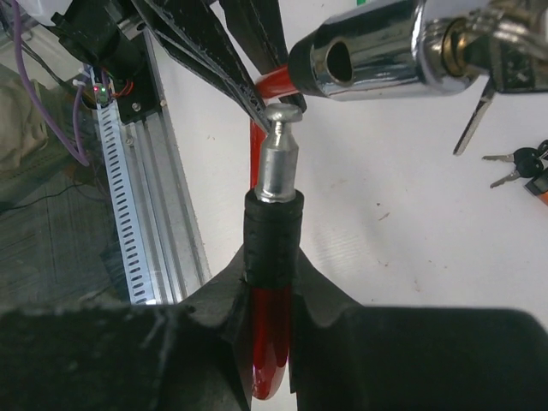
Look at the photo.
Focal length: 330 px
Query: Between the spot at pixel column 147, row 204 and the spot at pixel column 347, row 163, how far is it (cm)? A rough figure will do. Return JSON.
Result: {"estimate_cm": 29}
Query: Depth to the spot at pixel column 347, row 163, please. Answer in cm. A rough figure will do. Return JSON.
Result: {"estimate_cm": 42}
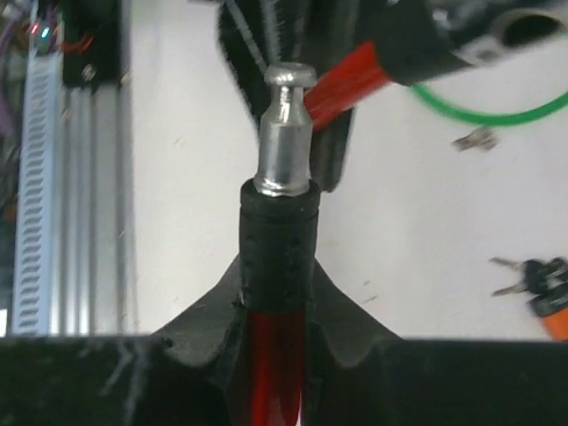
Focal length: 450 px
Query: Between the spot at pixel column 559, row 91 and the spot at pixel column 101, row 296, how far is it (cm)? A rough figure will do. Return JSON.
Result: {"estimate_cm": 54}
Query: Depth to the spot at pixel column 190, row 139, please. Answer in cm. A rough figure will do. Return JSON.
Result: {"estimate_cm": 50}
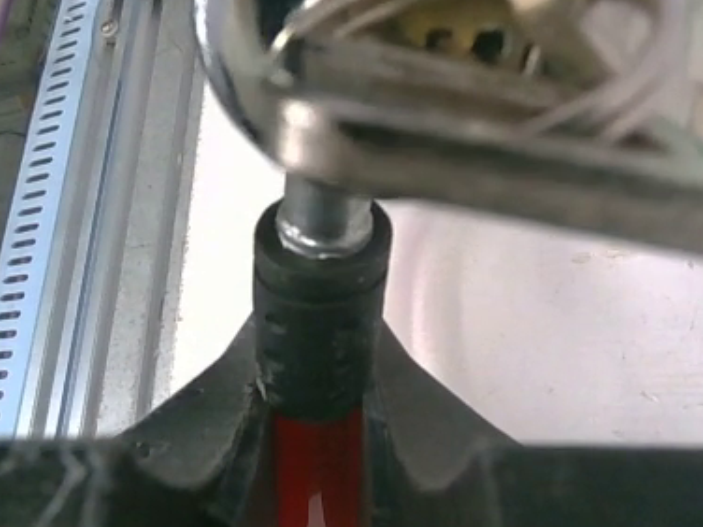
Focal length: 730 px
Query: Between the spot at pixel column 664, row 122 and the spot at pixel column 511, row 277, how far is it (cm)? A rough figure will do. Return JSON.
Result: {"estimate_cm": 24}
Query: Depth to the spot at pixel column 344, row 245, please. Answer in cm. A rough figure will do. Return JSON.
Result: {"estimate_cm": 8}
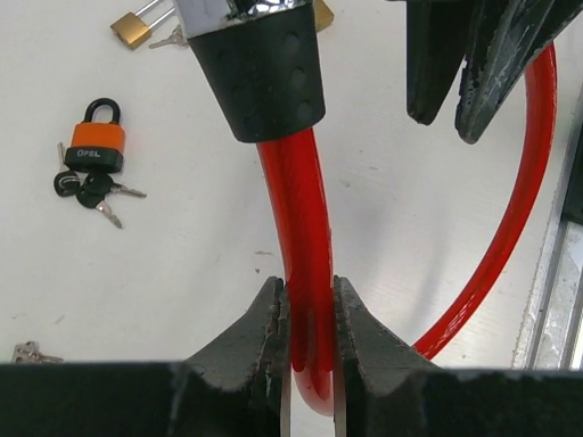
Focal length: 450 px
Query: Between the spot at pixel column 563, row 200 and the spot at pixel column 97, row 132, how far is it (cm)? A rough figure will do. Return JSON.
Result: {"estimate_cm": 43}
Query: Depth to the spot at pixel column 531, row 363, please. Answer in cm. A rough figure will do. Return JSON.
Result: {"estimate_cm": 37}
